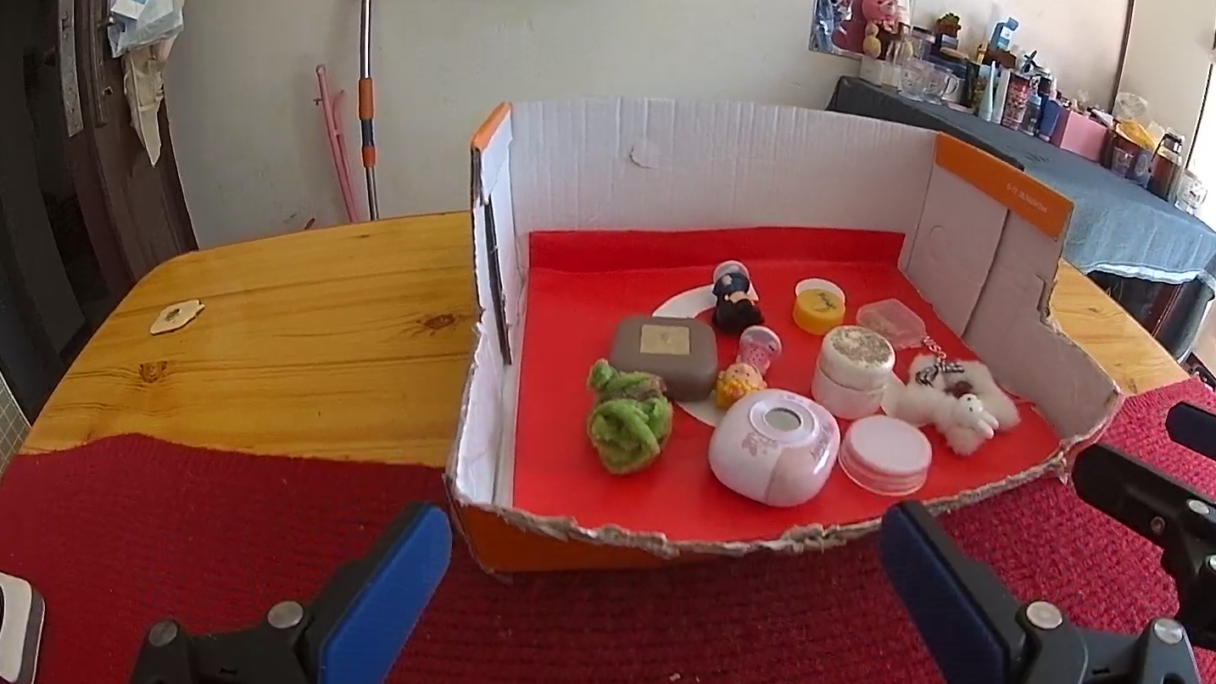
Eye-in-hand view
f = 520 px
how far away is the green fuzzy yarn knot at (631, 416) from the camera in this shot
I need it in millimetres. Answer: About 180mm
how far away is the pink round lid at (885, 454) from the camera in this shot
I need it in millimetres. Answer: About 191mm
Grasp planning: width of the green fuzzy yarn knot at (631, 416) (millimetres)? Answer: About 31mm
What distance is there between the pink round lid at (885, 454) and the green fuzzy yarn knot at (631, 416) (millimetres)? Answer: About 102mm
